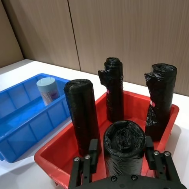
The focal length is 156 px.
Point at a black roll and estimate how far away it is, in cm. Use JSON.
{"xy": [124, 146], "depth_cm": 14.3}
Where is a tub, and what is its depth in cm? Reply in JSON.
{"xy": [47, 90], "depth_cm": 41.1}
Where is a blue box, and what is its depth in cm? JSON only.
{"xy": [16, 118], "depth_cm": 42.1}
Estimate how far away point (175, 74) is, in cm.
26.9
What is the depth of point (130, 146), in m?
0.142
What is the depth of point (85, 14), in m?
0.523
